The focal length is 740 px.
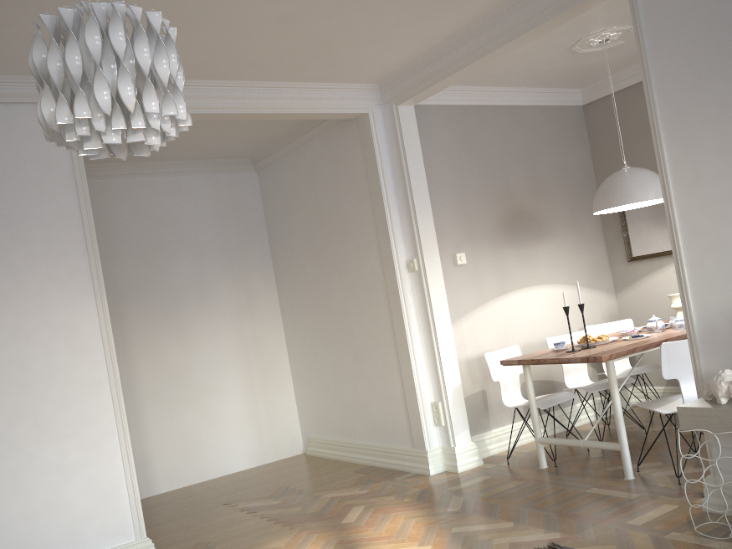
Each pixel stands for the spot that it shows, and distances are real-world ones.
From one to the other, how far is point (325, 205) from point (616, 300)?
269 centimetres

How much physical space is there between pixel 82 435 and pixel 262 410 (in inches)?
109

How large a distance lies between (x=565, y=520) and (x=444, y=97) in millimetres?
3258

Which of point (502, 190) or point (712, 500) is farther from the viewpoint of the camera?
point (502, 190)

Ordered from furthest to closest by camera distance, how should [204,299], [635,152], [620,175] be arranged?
[204,299] → [635,152] → [620,175]

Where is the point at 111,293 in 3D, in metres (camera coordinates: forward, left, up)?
(6.16, 2.11, -0.16)

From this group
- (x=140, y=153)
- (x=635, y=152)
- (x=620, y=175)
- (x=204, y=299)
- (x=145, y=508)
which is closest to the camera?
(x=140, y=153)

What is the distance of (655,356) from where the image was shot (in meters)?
6.22

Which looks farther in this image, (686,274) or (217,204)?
(217,204)

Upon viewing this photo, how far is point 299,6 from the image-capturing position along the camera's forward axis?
3759 millimetres

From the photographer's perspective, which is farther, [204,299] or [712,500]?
[204,299]

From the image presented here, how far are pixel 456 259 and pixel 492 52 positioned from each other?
1.65 meters

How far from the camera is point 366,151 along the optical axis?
542 centimetres

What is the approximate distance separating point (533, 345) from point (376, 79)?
2407mm

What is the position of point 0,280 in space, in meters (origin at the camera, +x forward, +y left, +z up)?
(3.94, 1.94, -0.03)

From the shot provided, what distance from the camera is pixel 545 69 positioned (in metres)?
5.64

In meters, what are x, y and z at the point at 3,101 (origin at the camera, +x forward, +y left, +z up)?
(4.05, 1.96, 0.93)

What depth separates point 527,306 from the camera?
5.92 m

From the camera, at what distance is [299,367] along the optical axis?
6.76m

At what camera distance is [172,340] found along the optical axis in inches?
251

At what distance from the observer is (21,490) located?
386cm

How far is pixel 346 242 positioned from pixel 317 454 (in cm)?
203

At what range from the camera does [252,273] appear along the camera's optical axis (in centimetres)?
685
